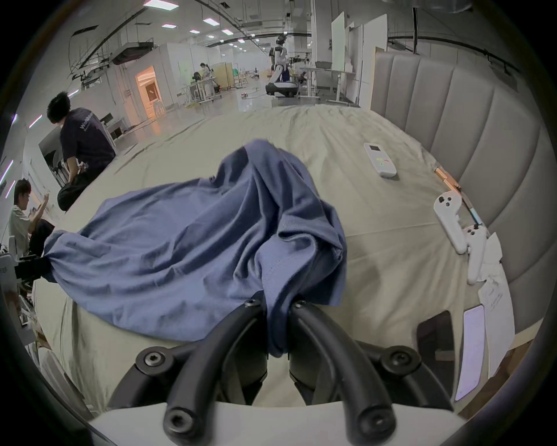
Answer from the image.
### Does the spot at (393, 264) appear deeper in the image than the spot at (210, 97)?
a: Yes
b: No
b

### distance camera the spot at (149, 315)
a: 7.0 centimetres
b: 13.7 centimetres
b

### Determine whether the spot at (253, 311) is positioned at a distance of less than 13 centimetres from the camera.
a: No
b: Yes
b

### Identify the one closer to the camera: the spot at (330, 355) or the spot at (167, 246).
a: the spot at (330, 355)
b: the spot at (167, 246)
a

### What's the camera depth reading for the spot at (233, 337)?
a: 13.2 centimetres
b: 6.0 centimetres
b

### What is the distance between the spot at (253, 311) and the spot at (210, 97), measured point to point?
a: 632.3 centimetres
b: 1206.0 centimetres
a

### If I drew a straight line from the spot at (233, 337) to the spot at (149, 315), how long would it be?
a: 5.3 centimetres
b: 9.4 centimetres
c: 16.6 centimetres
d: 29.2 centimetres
c

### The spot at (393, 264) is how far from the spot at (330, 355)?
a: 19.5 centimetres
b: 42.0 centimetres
a

